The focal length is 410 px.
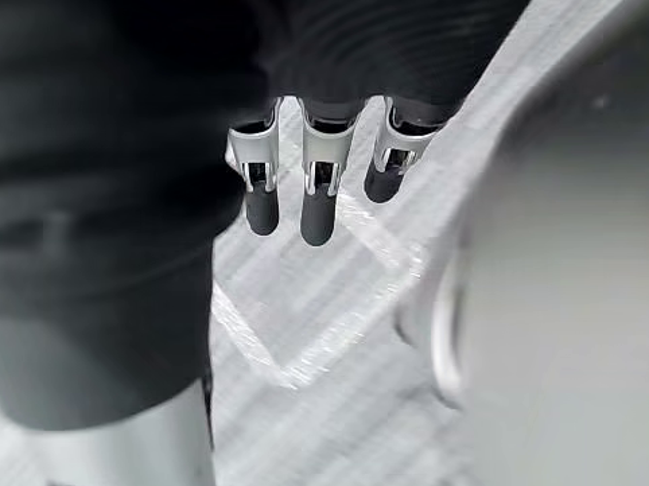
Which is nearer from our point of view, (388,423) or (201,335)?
(201,335)

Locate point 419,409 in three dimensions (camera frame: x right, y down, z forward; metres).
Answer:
(0.121, 0.215, 0.528)

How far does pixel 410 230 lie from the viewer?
582 millimetres

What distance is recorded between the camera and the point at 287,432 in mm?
584

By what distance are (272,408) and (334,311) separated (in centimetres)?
17.5

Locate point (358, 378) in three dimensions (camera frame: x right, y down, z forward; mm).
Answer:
(46, 189, 563)

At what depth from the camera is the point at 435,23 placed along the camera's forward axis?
66 millimetres

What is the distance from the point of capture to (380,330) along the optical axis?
22.28 inches

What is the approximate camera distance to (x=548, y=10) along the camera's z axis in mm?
579

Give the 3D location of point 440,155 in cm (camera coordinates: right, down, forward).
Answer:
(16.2, -12.2, 59.1)

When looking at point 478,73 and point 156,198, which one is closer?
point 156,198

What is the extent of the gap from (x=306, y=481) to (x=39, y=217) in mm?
617

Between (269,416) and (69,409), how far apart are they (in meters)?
0.605

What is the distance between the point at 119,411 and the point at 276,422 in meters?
0.599

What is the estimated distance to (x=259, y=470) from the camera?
58.9 cm

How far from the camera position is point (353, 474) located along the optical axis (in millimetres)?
540

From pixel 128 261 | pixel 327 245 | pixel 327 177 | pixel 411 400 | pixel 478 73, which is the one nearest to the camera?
pixel 128 261

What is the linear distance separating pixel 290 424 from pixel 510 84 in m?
0.568

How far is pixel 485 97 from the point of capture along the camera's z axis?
23.13 inches

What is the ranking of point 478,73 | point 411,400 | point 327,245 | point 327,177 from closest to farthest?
point 478,73 → point 327,177 → point 411,400 → point 327,245

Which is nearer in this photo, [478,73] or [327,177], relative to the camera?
[478,73]

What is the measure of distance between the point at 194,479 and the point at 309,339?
550 mm

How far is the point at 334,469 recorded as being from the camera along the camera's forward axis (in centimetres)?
55.0
